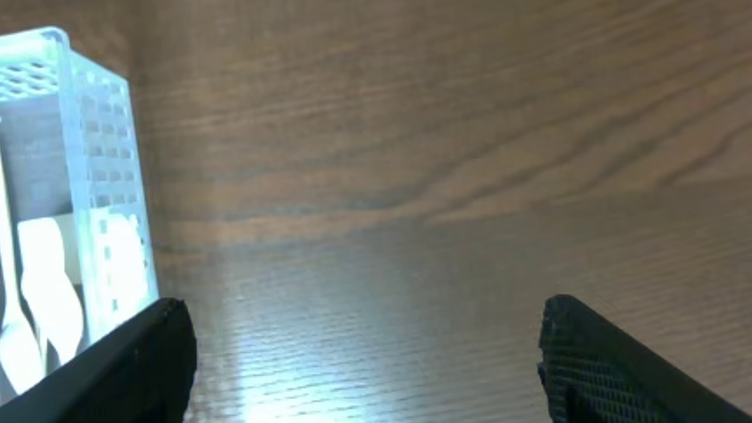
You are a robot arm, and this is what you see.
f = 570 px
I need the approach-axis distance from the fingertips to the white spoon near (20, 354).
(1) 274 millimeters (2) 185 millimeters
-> 2
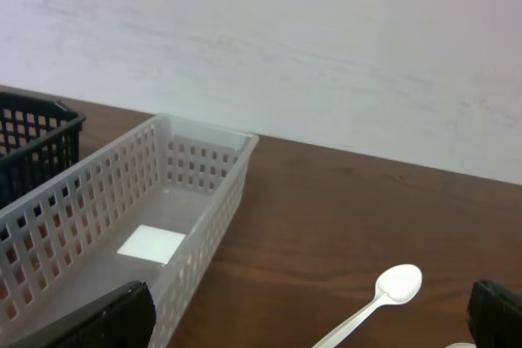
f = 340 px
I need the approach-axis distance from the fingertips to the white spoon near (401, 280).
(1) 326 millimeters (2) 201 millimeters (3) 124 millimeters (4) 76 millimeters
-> 2
